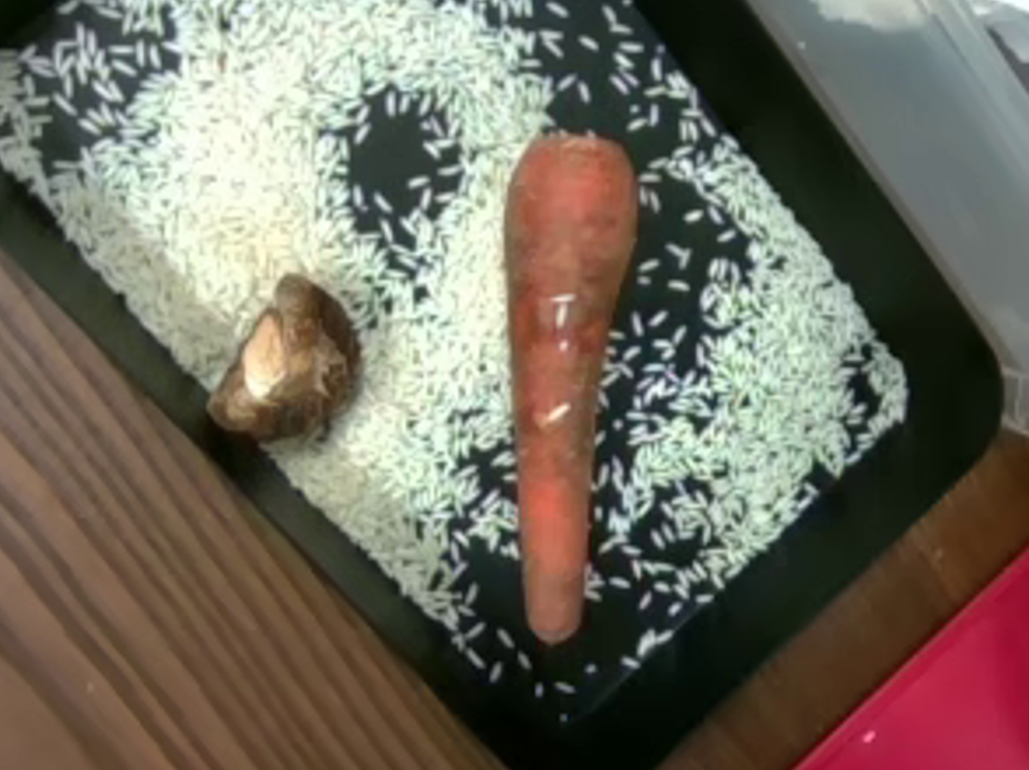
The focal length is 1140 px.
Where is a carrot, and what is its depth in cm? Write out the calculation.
Pixel: (572, 201)
Edge pixels: (570, 138), (570, 631)
Span in pixels = 631 − 138 = 493 px
True span ≈ 14.0 cm
Depth = focal length × true span ÷ span in pixels = 1140 × 14.0 ÷ 493 = 32.4 cm
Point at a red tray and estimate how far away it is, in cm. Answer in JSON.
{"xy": [939, 768], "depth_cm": 39.6}
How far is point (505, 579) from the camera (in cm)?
34.4
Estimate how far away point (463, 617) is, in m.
0.342
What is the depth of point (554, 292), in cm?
30.8
